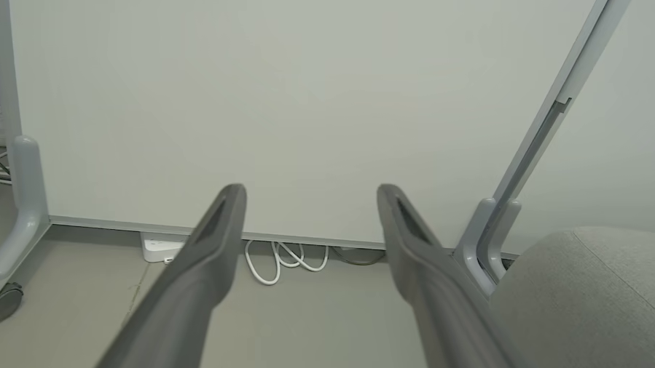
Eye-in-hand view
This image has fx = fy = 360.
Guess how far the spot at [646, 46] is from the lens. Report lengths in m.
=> Estimated at 0.695 metres.
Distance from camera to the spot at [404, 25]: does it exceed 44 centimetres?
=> yes
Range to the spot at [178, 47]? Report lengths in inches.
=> It's about 21.6 inches away.
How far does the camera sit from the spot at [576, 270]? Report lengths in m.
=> 0.533 metres or so.
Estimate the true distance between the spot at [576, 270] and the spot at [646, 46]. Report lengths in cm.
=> I get 52.1 centimetres.
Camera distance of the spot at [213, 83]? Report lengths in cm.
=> The depth is 58.9 centimetres.
